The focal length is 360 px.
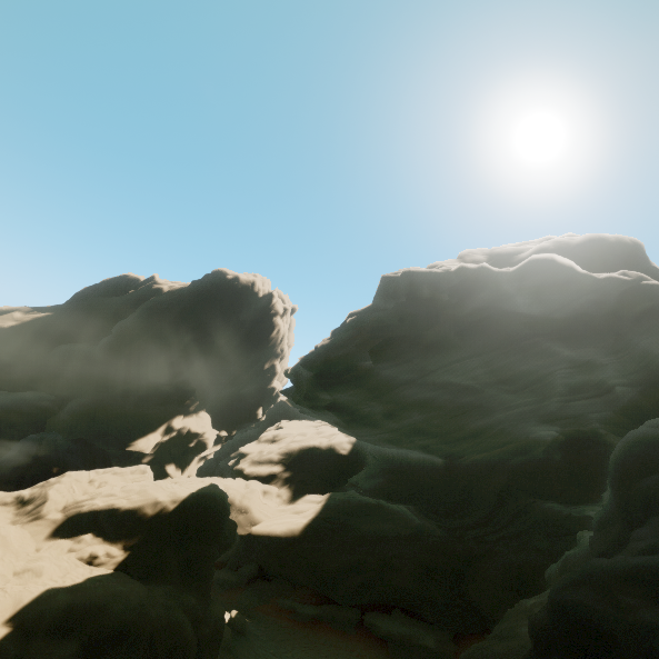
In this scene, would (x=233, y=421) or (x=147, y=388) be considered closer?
(x=147, y=388)

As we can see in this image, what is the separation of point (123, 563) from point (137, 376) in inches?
1199

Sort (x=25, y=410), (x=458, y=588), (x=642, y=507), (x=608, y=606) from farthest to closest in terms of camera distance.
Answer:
(x=25, y=410) > (x=458, y=588) > (x=642, y=507) > (x=608, y=606)

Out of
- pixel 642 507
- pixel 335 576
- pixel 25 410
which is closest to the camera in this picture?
pixel 642 507

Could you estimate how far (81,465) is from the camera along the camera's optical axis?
95.4ft

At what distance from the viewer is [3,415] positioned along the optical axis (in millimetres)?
31429

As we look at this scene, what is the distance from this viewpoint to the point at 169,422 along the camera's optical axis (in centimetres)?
3602

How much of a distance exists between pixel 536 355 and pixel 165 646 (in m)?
17.0

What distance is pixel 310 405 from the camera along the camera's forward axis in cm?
1742

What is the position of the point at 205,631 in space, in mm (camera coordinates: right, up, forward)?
(-4096, -9919, 11703)

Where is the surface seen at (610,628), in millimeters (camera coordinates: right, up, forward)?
(3112, -3316, 4066)

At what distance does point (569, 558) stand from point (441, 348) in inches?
310

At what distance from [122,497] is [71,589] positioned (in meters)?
4.59

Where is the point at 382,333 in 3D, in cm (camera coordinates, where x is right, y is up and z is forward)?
(215, -19, 1454)

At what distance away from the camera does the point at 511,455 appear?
2174 cm

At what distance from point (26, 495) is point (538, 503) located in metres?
27.0

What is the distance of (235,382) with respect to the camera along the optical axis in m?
50.0

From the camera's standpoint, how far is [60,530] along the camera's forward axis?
13.4 meters

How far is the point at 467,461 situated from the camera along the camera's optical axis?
21.5m

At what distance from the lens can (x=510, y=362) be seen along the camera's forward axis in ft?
52.8

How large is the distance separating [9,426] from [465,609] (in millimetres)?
38348

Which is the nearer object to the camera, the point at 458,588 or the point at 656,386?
the point at 656,386

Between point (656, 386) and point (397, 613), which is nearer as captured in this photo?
point (656, 386)
